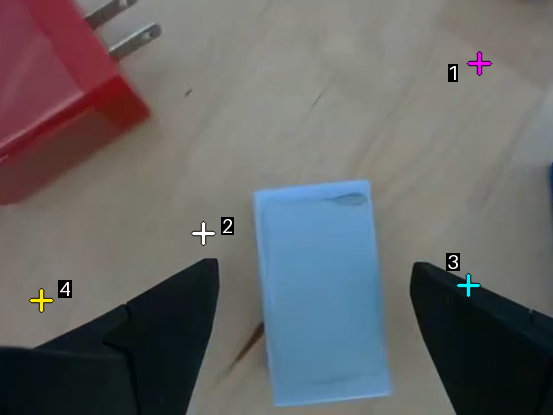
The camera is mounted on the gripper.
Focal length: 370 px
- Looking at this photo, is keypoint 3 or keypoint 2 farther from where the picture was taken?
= keypoint 2
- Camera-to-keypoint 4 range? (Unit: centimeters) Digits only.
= 11.8
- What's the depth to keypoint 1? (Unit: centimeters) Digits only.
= 13.3
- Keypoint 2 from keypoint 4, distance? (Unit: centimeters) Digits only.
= 5.5
